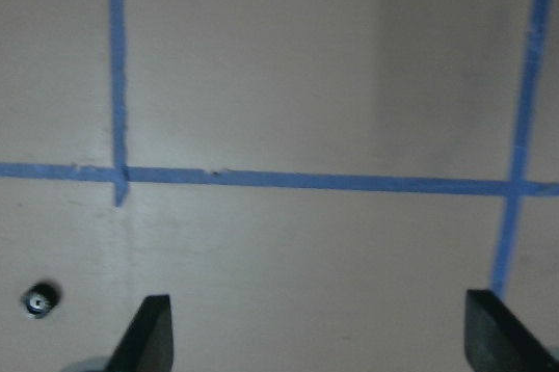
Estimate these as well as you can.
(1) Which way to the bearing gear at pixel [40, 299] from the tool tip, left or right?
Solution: left
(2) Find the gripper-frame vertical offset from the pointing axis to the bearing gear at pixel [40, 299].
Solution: 7.7cm down
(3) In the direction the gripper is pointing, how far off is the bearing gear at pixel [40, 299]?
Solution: approx. 16.2cm
